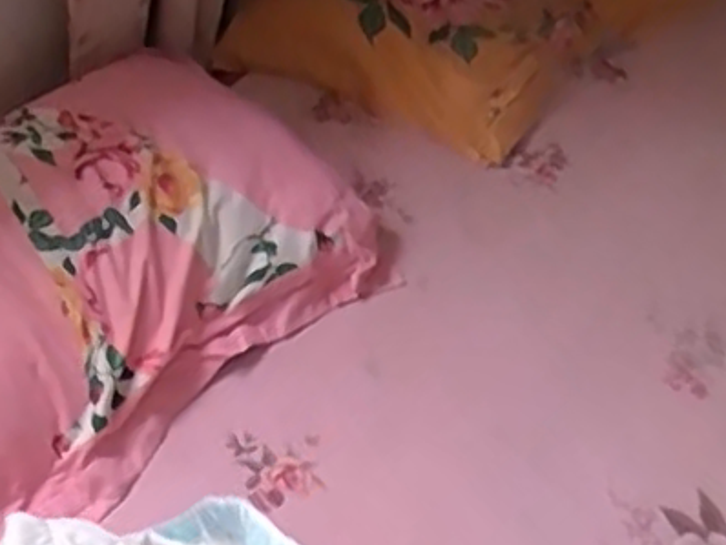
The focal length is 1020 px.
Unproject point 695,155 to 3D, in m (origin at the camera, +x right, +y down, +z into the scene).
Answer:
(0.406, -0.141, 1.364)

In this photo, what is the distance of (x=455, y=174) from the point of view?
1.24m

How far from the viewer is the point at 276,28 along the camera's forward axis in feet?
4.20

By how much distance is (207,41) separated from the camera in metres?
1.25

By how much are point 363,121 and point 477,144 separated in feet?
0.46

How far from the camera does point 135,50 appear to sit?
46.09 inches

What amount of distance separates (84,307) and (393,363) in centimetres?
31.0

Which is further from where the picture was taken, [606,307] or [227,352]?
[606,307]

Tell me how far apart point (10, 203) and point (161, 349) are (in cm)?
19.3

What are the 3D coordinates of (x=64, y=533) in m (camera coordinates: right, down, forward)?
(-0.198, 0.173, 0.651)

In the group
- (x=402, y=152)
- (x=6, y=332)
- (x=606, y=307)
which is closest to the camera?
(x=6, y=332)

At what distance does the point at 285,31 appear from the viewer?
1.28 meters

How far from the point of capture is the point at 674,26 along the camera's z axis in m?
1.55

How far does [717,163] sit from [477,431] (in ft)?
1.90

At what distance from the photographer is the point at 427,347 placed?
40.94 inches

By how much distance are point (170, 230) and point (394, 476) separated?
31.0cm

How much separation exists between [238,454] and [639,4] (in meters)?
0.98

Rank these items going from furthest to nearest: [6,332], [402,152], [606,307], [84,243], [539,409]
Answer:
[402,152], [606,307], [539,409], [84,243], [6,332]

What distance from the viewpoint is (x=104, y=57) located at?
3.748 feet

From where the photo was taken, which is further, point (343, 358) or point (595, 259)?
point (595, 259)

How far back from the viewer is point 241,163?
1041 millimetres

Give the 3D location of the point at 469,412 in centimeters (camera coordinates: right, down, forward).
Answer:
(10.0, 13.5, 99.1)

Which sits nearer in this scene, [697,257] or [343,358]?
[343,358]
